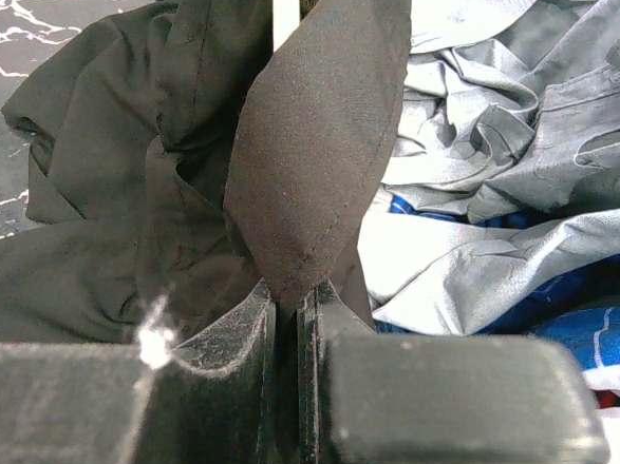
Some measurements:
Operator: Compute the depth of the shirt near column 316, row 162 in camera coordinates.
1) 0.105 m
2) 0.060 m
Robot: 1
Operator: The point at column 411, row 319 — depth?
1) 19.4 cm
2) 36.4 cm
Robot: 2
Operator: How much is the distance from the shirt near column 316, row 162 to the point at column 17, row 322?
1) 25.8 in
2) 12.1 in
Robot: 2
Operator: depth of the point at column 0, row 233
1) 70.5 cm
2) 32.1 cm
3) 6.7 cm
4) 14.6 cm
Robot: 2
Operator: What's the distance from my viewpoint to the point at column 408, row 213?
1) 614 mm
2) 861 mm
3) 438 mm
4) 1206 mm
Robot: 3
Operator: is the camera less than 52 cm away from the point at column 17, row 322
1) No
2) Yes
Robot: 2
